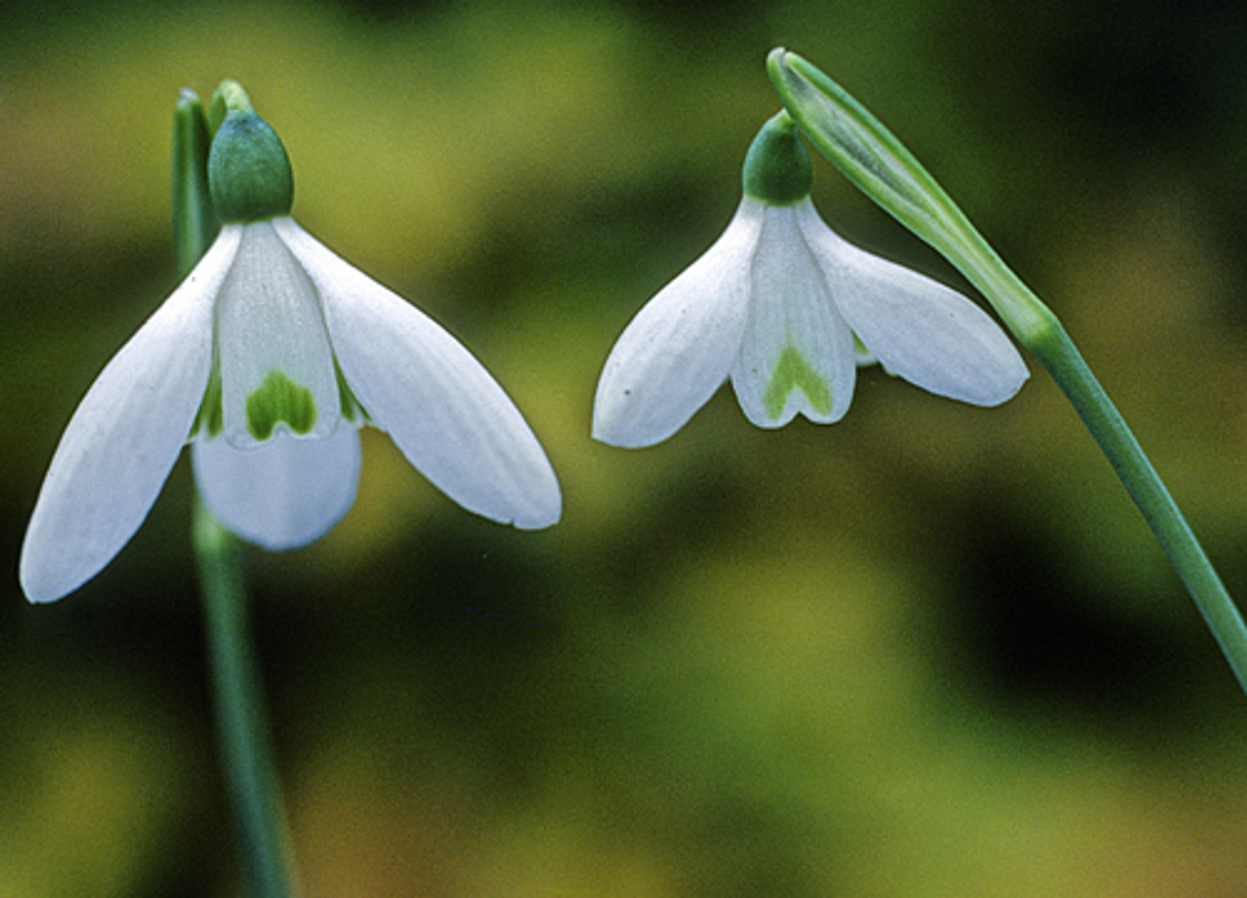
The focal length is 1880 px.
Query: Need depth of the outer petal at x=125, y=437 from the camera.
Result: approximately 9.4 cm
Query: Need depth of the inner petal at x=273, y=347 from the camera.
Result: approximately 9.9 cm
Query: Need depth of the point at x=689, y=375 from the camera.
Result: approximately 9.8 cm
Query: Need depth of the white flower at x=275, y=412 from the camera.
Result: approximately 10.0 cm
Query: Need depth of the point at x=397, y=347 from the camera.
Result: approximately 9.6 cm
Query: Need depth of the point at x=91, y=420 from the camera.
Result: approximately 9.3 cm
